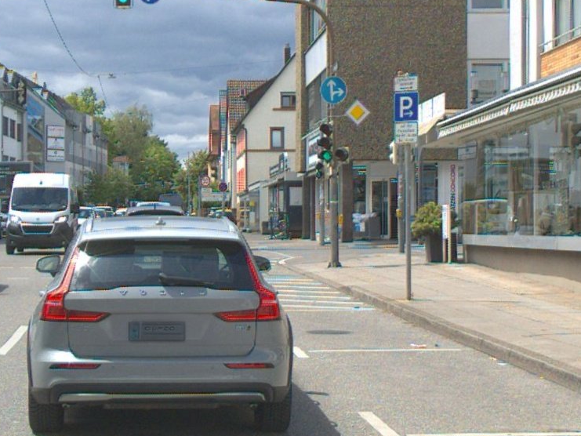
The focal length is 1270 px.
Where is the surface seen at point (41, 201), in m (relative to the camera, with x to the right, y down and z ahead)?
(-8.10, -0.53, 40.64)

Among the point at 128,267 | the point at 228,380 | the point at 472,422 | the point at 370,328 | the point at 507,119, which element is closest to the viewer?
the point at 228,380

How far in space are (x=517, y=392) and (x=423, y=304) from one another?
733 centimetres

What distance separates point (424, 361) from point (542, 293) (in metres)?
7.44

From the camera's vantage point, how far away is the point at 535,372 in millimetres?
12228

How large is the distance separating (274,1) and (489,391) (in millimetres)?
18823

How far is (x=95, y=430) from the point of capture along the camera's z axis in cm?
866

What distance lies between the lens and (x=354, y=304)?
65.8 ft

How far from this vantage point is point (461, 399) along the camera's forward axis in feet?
34.8

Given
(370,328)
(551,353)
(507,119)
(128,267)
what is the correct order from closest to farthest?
1. (128,267)
2. (551,353)
3. (370,328)
4. (507,119)

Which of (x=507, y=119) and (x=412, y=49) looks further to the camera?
(x=412, y=49)

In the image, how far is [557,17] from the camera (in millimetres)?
29011

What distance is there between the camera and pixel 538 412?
993 centimetres

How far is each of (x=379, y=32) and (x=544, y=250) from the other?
25241mm

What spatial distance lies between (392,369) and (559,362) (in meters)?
1.55

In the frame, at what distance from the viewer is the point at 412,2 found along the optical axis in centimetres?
4647

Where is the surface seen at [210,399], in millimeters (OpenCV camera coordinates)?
(-510, 1098, 8011)

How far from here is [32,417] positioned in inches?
329

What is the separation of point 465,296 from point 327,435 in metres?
10.8

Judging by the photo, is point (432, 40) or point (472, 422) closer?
point (472, 422)

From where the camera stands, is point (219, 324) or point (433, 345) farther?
point (433, 345)

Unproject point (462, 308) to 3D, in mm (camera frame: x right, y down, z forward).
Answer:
(2351, 1188, 17685)

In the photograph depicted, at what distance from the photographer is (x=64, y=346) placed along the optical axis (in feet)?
26.1
